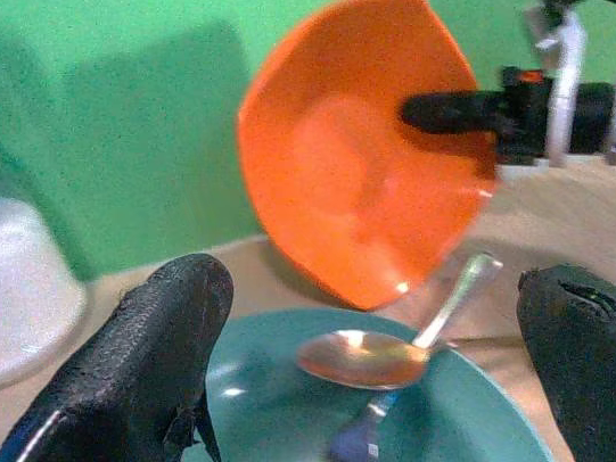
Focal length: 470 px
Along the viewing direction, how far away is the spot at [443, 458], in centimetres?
20.6 centimetres
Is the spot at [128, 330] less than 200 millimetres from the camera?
yes
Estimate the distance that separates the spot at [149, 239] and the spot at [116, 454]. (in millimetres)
347 millimetres
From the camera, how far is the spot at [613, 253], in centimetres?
32.3 centimetres
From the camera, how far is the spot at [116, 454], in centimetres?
6.1 centimetres
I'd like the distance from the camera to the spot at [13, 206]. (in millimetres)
308 millimetres
